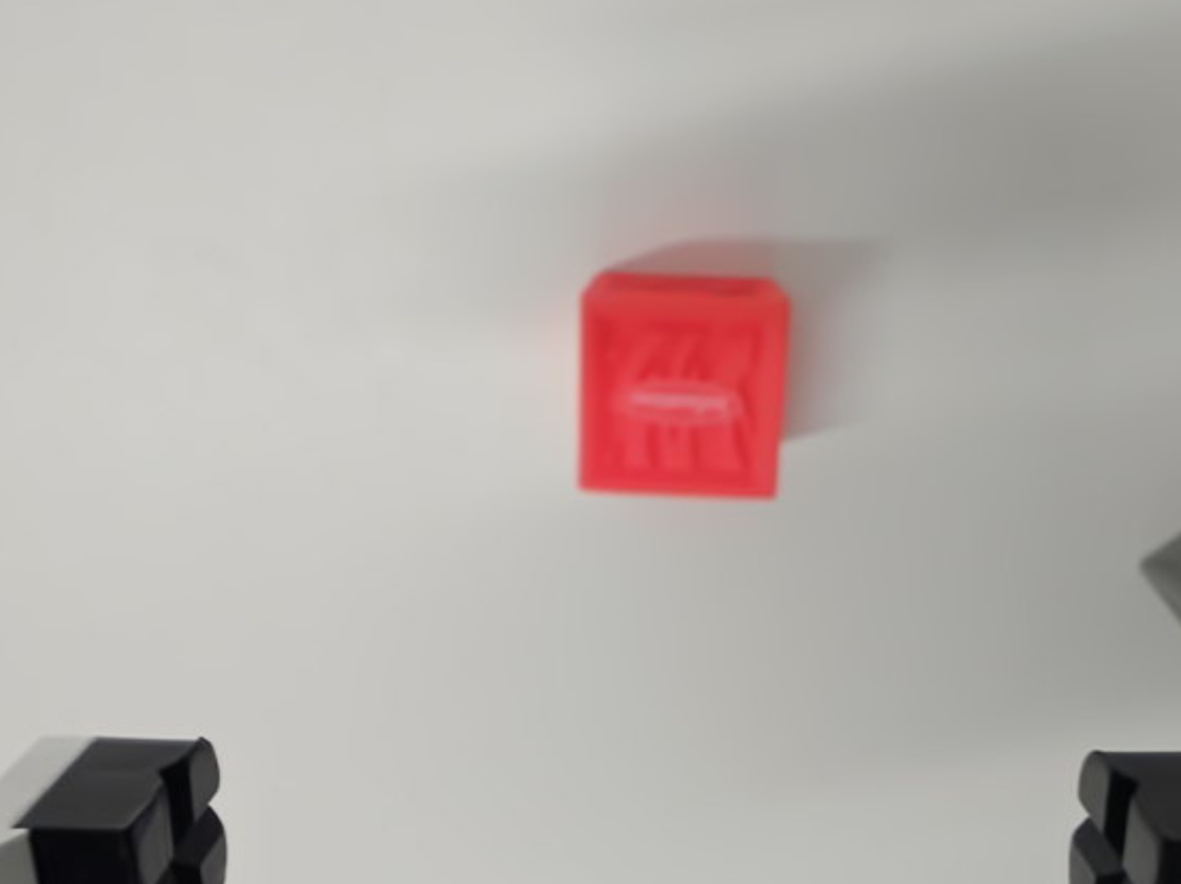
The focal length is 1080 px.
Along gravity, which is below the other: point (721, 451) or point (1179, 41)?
point (1179, 41)

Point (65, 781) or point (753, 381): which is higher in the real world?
point (65, 781)

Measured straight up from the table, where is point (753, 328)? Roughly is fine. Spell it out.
fifty-two millimetres

